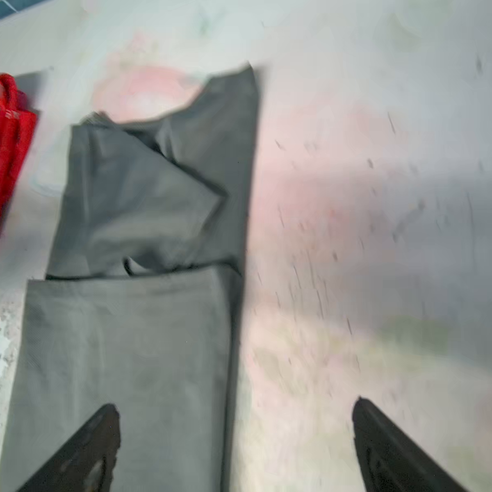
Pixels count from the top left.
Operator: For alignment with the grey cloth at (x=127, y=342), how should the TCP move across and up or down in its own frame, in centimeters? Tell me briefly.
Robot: Move 8.9 cm left and 8.9 cm down.
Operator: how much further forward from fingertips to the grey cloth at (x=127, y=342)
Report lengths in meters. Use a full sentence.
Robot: The approach-axis offset between the TCP and the grey cloth at (x=127, y=342) is 0.127 m.
